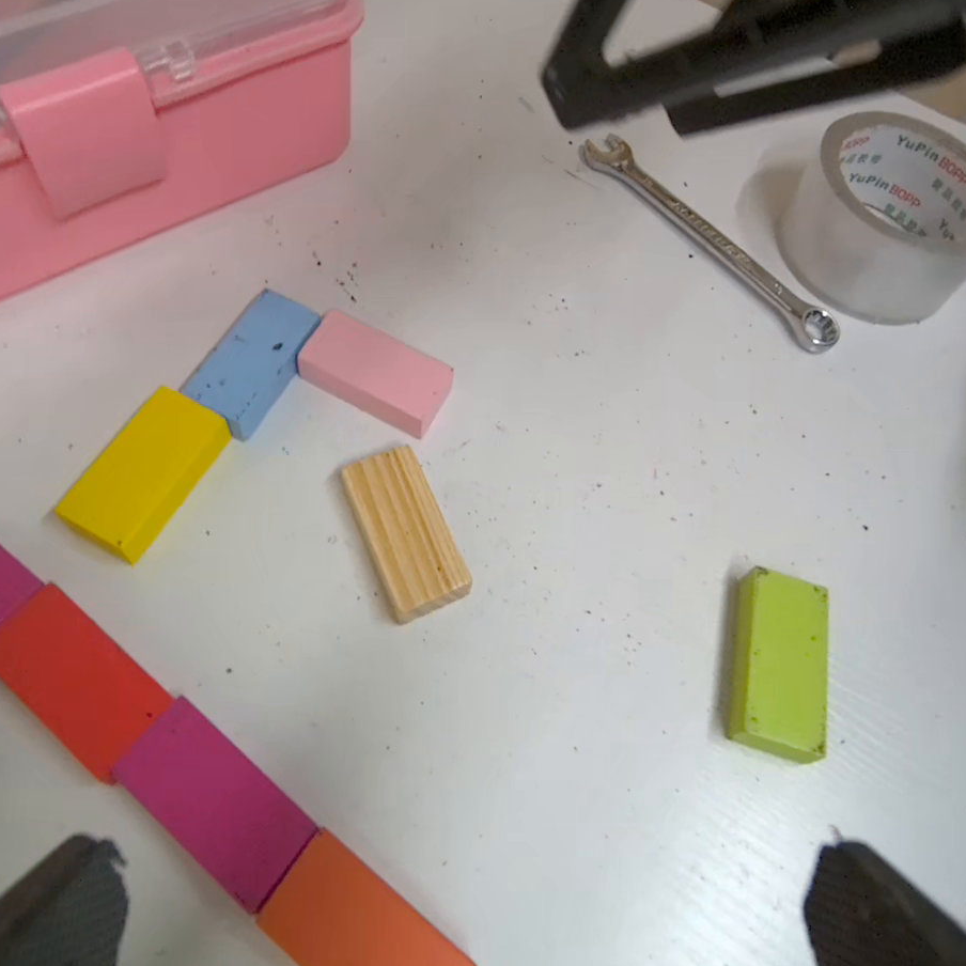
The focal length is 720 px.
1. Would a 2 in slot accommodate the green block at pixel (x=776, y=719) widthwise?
Yes
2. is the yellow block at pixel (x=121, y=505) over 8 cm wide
No
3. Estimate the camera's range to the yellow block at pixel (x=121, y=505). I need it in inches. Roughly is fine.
10 in
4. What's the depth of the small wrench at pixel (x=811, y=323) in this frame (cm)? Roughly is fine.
35 cm
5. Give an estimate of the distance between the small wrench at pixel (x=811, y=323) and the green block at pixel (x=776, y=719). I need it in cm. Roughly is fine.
19 cm
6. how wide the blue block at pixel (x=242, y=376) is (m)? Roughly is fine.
0.03 m
